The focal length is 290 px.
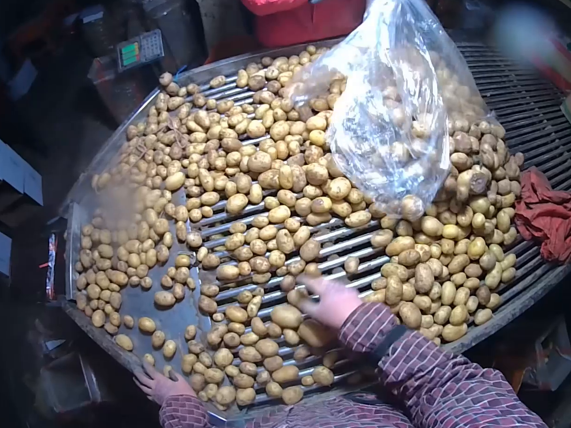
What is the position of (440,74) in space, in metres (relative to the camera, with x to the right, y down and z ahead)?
(0.449, -0.405, 0.679)

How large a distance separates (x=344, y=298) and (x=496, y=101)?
3.027 feet

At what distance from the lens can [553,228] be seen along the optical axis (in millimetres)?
526

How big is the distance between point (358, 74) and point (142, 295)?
742 mm

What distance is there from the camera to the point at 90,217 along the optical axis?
29.57 inches

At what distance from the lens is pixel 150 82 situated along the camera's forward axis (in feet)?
4.410

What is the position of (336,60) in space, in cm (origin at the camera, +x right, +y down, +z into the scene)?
(10.7, -33.7, 56.1)

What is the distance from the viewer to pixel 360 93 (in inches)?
22.68

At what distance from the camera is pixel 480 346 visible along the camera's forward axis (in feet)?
2.696

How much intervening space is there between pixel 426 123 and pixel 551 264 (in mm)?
584

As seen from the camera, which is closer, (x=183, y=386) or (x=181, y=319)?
(x=183, y=386)

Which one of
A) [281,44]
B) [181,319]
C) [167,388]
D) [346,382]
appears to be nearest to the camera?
[167,388]

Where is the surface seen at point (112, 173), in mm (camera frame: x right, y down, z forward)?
(-533, -114, 757)

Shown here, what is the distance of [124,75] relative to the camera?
116.4cm

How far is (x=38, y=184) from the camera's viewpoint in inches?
61.57

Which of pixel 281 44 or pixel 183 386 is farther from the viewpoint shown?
pixel 281 44

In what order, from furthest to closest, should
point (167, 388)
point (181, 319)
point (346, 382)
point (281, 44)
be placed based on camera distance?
1. point (281, 44)
2. point (181, 319)
3. point (346, 382)
4. point (167, 388)

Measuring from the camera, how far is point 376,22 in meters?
0.531

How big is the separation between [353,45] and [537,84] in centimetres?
106.8

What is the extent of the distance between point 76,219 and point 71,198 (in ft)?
0.272

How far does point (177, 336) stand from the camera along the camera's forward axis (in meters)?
0.582

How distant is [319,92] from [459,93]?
404 millimetres

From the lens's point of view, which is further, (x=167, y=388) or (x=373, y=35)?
(x=373, y=35)
